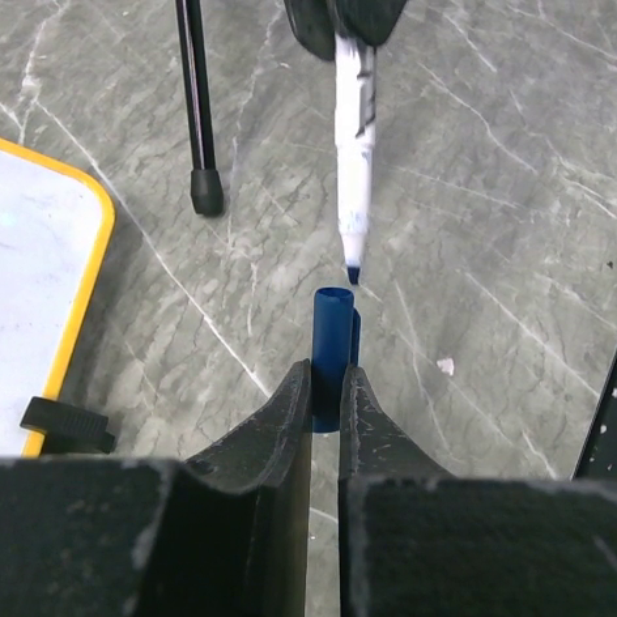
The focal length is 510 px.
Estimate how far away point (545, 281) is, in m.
0.282
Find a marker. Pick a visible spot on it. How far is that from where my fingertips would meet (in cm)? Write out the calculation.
Where the fingertips would meet: pixel (333, 378), depth ≈ 14.9 cm
Marker: pixel (353, 55), depth ≈ 11.5 cm
Ahead = object depth - fingertip depth = 11.5 - 14.9 = -3.4 cm
Right of the fingertips ≈ 0.6 cm
Down from the fingertips ≈ -7.7 cm
Distance = √(ahead² + right² + down²) = √((-3.4)² + 0.6² + (-7.7)²) = 8.4 cm
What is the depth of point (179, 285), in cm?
28.2
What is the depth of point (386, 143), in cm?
33.7
